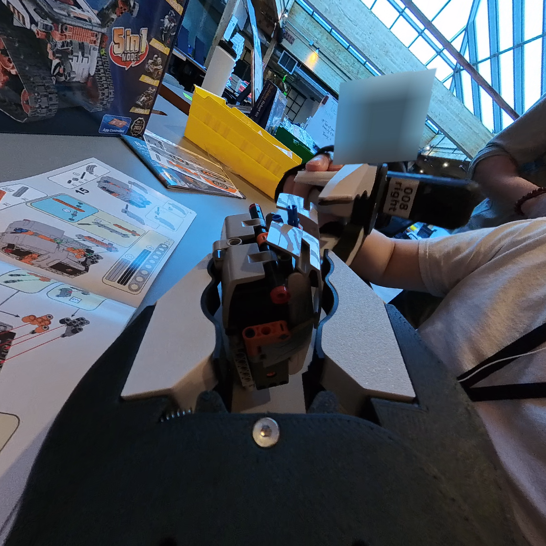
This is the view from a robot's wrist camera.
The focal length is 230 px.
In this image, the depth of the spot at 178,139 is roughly 49.4cm.
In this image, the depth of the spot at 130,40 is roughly 26.0cm.
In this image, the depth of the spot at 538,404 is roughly 23.4cm.
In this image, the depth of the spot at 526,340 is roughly 25.6cm.
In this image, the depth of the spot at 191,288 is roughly 10.1cm.
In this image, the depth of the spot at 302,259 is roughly 10.0cm.
